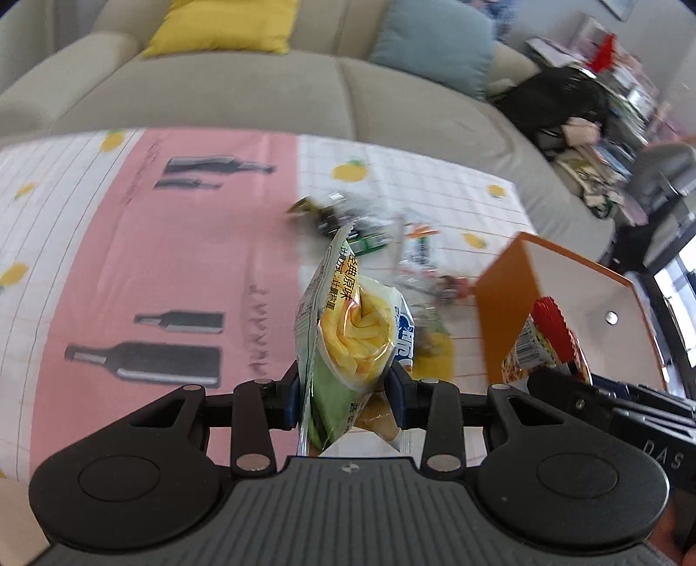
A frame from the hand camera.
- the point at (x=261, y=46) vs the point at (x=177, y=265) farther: the point at (x=261, y=46)
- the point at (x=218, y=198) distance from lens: 16 inches
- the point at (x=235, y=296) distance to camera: 13 inches
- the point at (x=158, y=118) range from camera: 19 inches
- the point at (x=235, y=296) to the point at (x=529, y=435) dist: 12 inches
